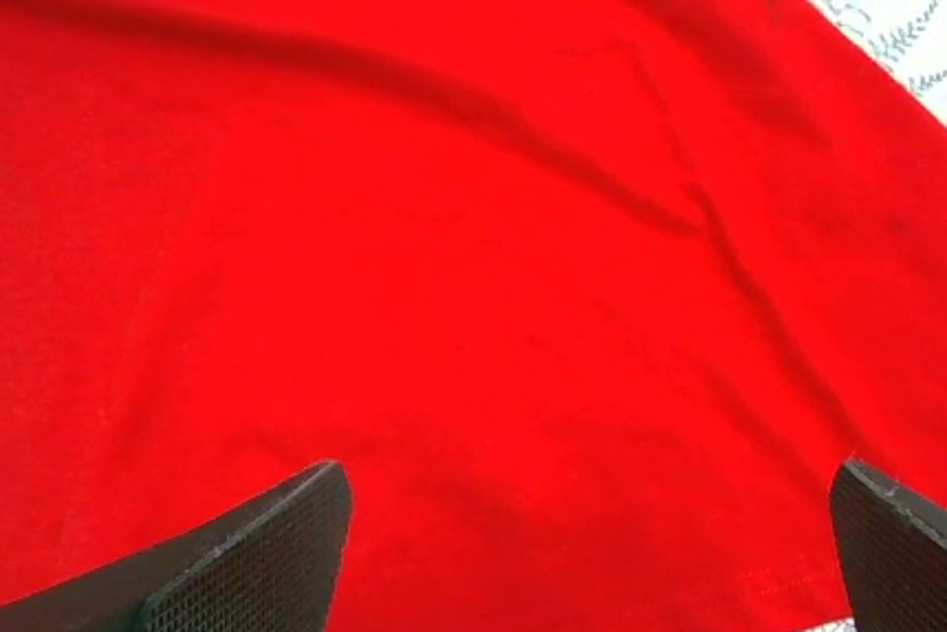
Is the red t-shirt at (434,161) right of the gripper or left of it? left
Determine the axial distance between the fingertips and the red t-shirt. 16.3 centimeters
